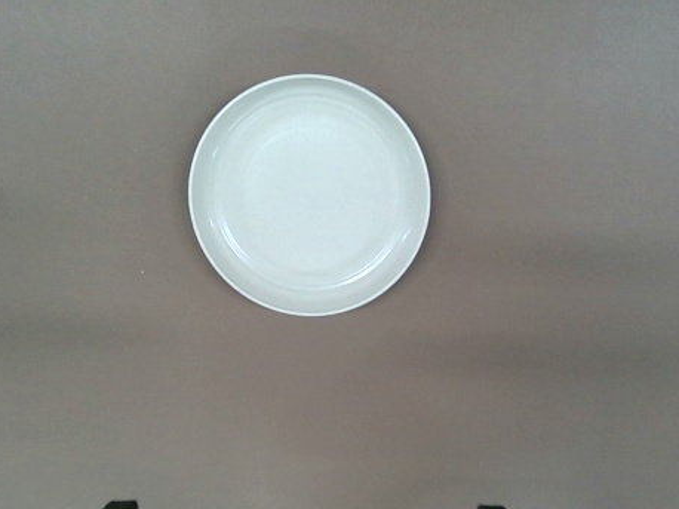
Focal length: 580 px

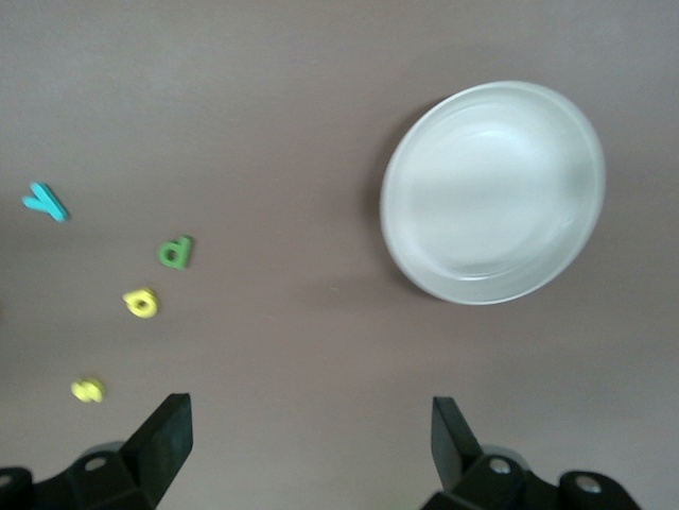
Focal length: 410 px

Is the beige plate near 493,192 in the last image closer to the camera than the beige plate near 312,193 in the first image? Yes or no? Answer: yes
